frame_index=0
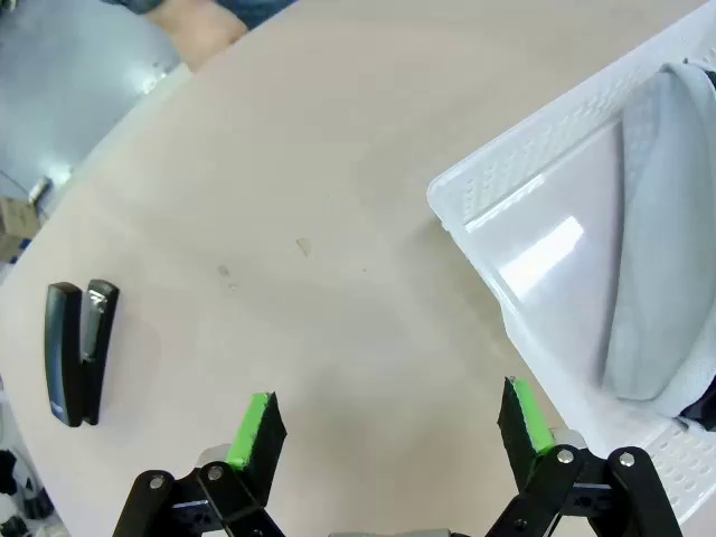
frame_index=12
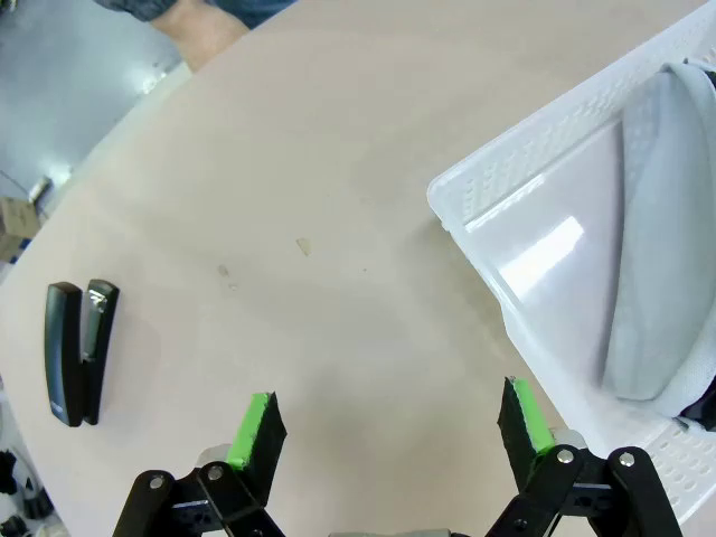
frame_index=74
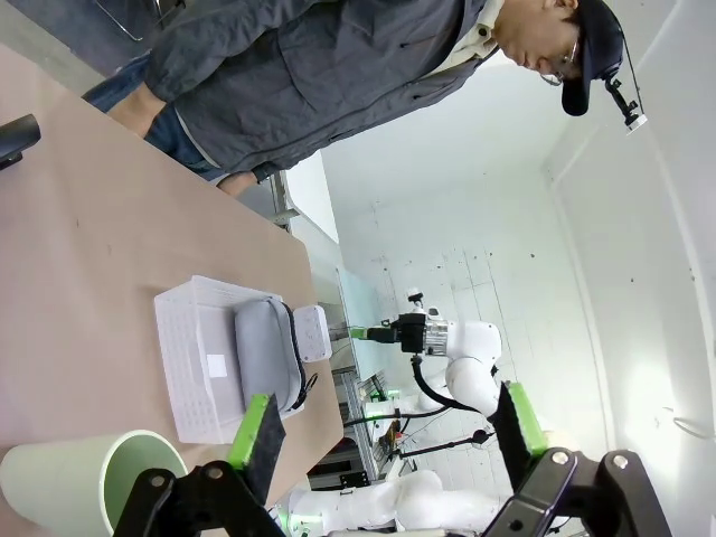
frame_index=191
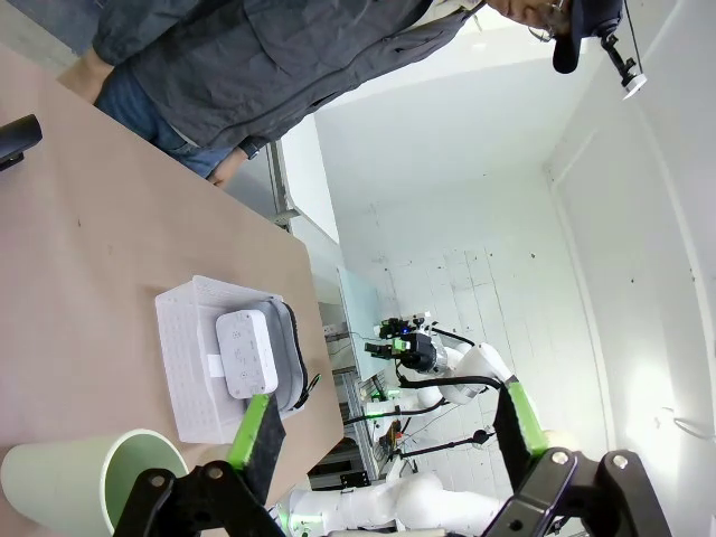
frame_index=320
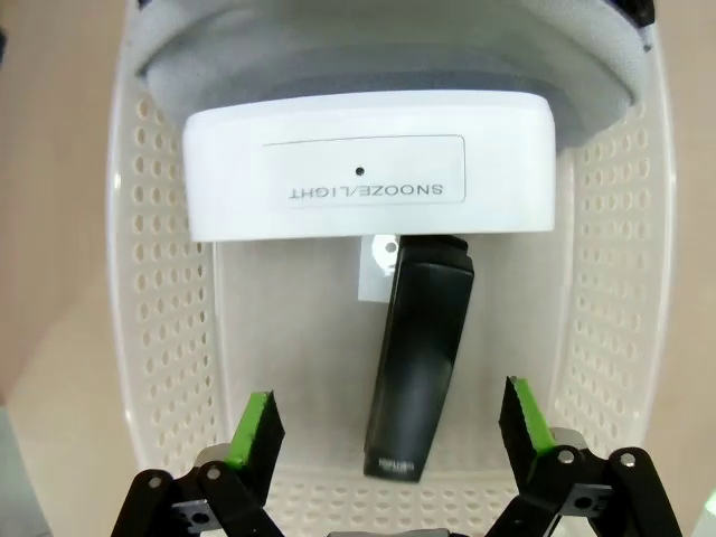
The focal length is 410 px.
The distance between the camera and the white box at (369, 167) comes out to 12.4 centimetres.
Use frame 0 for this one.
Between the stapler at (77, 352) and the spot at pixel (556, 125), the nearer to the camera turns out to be the spot at pixel (556, 125).
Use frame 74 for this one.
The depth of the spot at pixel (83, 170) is 39.4 centimetres.
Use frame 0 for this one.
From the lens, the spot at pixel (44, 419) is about 29.3 centimetres away.
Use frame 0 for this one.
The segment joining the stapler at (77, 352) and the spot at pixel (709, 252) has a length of 42.7 centimetres.
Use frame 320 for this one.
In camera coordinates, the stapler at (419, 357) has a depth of 16.3 centimetres.
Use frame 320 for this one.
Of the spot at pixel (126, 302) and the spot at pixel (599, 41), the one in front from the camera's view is the spot at pixel (599, 41).
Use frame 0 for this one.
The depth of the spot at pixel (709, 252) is 16.7 centimetres.
